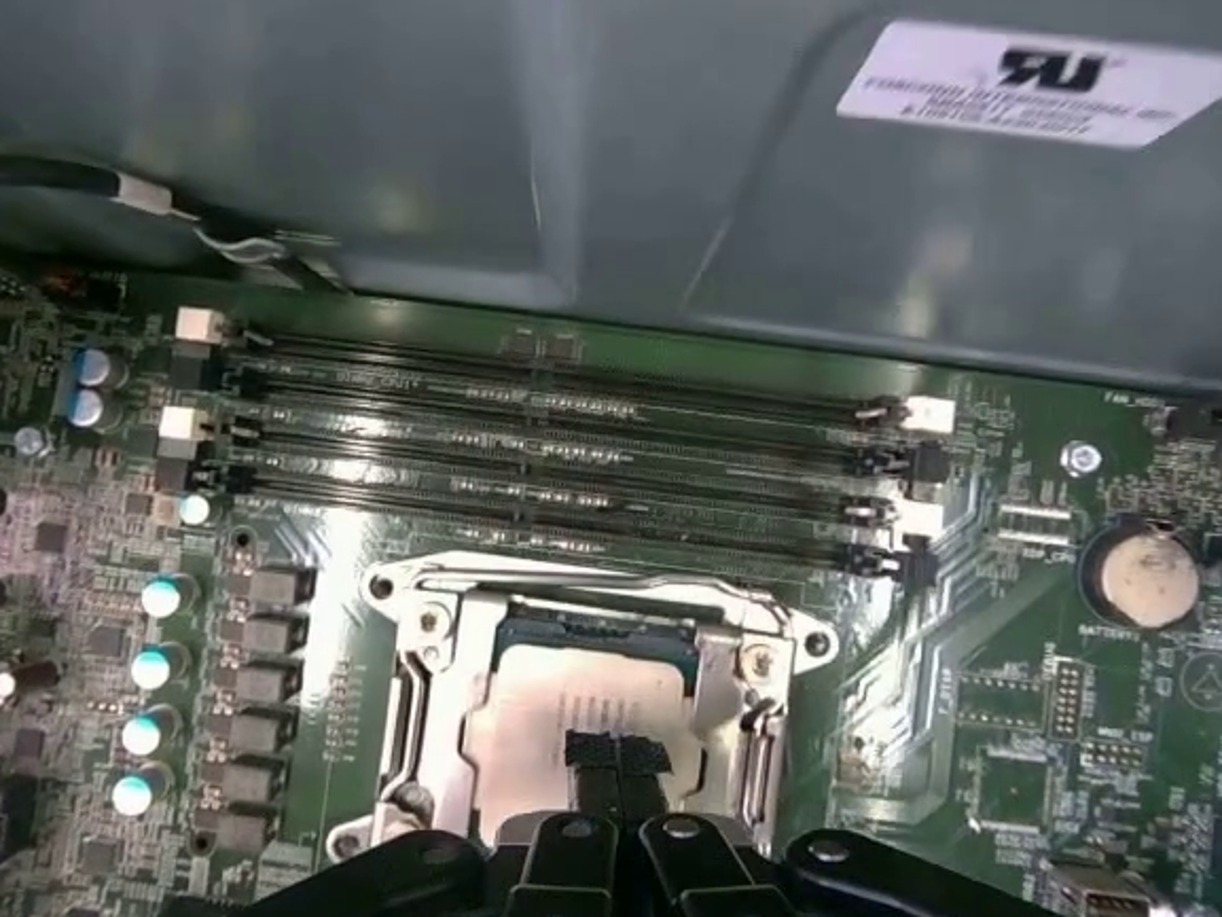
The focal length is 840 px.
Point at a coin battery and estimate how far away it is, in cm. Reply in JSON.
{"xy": [1138, 570], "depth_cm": 17.5}
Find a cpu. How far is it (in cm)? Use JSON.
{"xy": [562, 702], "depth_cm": 17.4}
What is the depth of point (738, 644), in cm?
17.6
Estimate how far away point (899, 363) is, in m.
0.182
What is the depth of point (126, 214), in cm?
15.3
